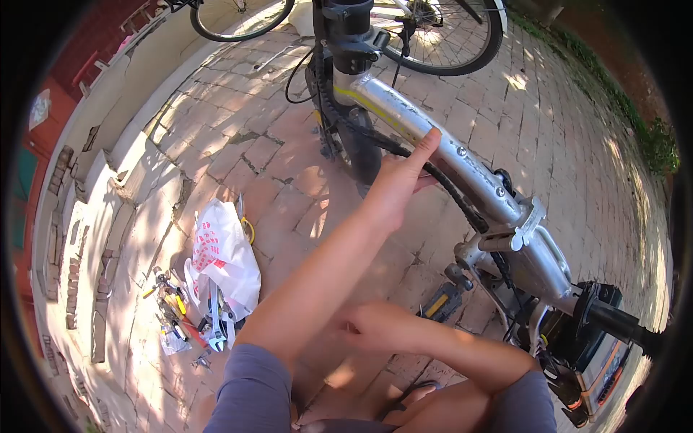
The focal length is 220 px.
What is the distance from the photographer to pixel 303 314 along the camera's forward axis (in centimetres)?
22.7

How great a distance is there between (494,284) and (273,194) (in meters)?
0.69

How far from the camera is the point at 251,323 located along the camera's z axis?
225mm

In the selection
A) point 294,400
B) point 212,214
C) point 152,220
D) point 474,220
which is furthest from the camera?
point 152,220

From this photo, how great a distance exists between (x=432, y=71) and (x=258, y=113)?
0.82m

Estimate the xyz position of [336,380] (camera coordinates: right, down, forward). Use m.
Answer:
(-0.038, 0.487, 0.564)

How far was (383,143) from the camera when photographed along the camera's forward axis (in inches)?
13.09

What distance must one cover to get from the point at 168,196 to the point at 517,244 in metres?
1.11

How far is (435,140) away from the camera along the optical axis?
0.22 metres

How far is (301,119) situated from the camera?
78.2cm

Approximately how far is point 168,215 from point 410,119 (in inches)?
37.84

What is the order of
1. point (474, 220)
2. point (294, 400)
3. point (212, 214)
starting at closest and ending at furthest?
1. point (474, 220)
2. point (212, 214)
3. point (294, 400)

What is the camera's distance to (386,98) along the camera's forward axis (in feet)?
0.79

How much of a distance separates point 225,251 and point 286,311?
0.42m

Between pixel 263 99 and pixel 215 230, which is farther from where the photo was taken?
pixel 263 99

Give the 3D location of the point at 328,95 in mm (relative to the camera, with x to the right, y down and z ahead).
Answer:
(-33, -215, 325)

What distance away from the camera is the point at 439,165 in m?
0.25

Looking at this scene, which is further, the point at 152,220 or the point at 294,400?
the point at 152,220

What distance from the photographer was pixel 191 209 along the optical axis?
2.372 feet

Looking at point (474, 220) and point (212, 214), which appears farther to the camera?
point (212, 214)

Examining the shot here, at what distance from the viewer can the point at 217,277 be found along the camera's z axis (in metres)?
0.53

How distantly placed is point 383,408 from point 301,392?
27.9cm

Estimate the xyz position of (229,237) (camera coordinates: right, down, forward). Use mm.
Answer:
(-315, 34, 529)
